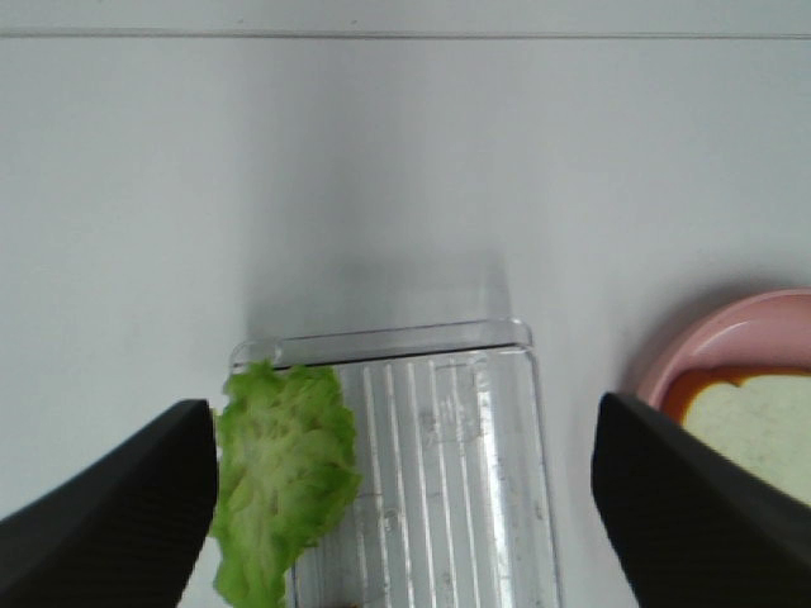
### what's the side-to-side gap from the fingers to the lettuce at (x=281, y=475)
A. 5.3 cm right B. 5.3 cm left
B. 5.3 cm left

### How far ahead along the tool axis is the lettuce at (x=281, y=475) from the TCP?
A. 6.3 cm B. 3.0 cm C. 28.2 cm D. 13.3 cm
D. 13.3 cm

